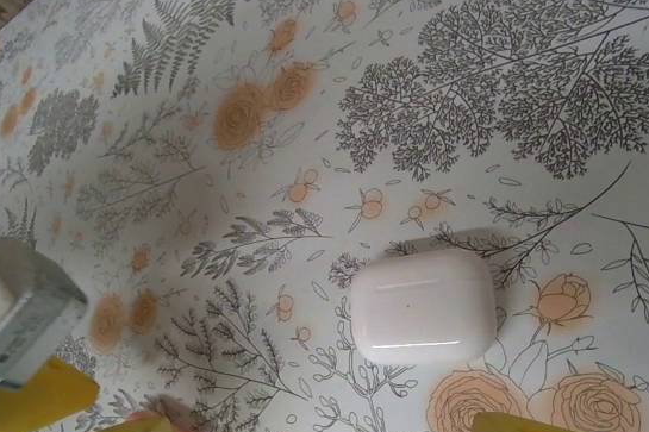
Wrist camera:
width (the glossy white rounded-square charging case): 5.8 cm
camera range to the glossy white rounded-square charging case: 18.0 cm
